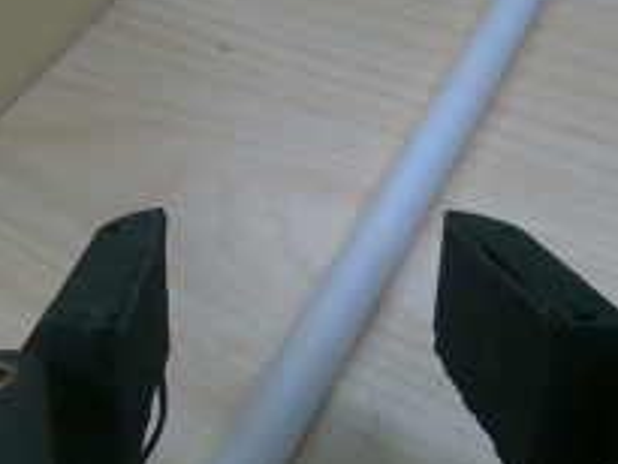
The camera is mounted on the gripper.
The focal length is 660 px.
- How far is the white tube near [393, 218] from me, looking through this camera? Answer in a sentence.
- In camera coordinates, the white tube near [393, 218] has a depth of 5.8 inches.
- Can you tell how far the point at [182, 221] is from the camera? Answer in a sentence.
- As far as I can tell, the point at [182, 221] is 6.0 inches from the camera.
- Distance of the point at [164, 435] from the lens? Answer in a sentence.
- In this image, the depth of the point at [164, 435] is roughly 5.0 inches.
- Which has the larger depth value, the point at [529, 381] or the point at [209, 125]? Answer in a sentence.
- Depth comparison of the point at [529, 381] and the point at [209, 125]: the farther is the point at [209, 125].
